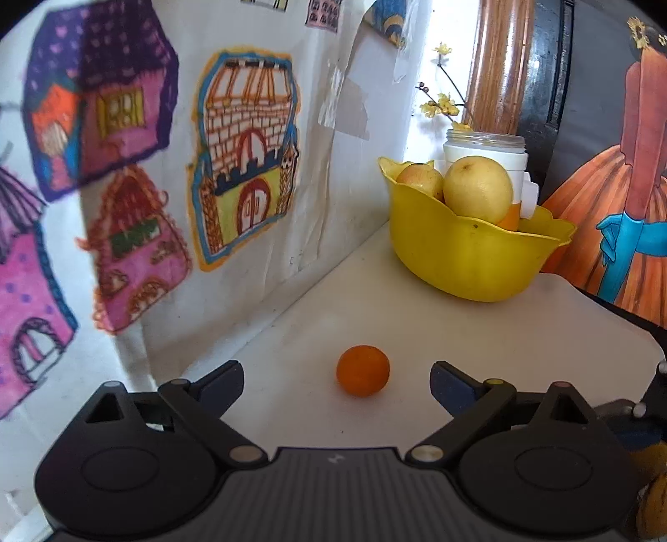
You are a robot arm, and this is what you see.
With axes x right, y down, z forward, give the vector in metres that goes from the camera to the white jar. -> [0.126, -0.116, 0.218]
